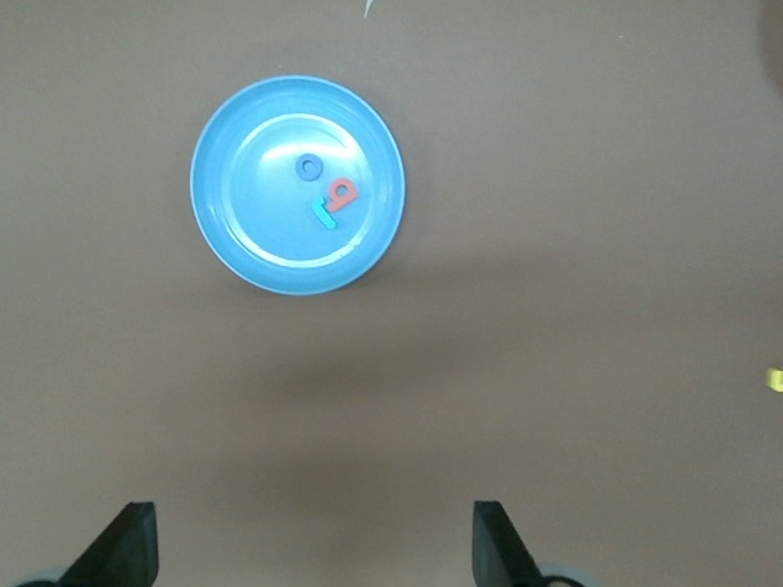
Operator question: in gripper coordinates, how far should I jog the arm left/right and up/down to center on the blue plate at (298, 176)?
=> left: 0.040 m, then up: 0.159 m
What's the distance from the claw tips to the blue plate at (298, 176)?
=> 0.398 m
